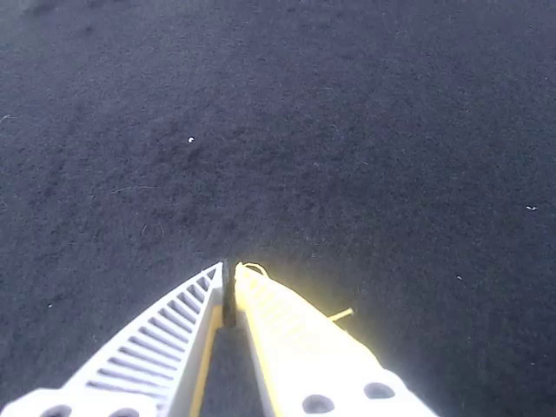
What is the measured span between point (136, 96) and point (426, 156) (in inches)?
7.67

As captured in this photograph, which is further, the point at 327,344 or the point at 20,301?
the point at 20,301

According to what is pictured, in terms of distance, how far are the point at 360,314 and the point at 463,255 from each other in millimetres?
61

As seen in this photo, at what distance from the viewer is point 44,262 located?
8.29 inches

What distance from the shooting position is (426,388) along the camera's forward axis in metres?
0.164

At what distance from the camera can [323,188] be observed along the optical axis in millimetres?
222

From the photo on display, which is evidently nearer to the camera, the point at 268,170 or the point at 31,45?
the point at 268,170

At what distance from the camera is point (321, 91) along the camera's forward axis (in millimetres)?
260

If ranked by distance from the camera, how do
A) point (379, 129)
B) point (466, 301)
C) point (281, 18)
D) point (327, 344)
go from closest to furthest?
point (327, 344) < point (466, 301) < point (379, 129) < point (281, 18)

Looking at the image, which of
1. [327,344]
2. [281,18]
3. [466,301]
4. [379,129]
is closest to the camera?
[327,344]

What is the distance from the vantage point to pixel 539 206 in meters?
0.208

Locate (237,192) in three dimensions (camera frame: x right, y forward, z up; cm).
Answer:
(-1.7, 22.1, 0.6)

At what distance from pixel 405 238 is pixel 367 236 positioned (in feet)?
0.063

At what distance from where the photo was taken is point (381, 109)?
0.812ft

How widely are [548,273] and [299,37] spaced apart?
0.217 meters

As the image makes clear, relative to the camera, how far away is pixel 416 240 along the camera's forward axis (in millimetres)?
202

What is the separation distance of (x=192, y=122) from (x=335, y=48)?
0.384ft

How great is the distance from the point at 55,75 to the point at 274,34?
0.171 metres

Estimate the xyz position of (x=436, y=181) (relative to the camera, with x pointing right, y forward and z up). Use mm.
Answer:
(93, 219, 12)

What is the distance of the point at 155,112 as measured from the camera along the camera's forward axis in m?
0.264

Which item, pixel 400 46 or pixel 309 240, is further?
pixel 400 46

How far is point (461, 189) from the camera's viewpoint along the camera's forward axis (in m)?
0.216

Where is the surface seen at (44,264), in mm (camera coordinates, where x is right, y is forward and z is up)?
(-118, 210, -32)
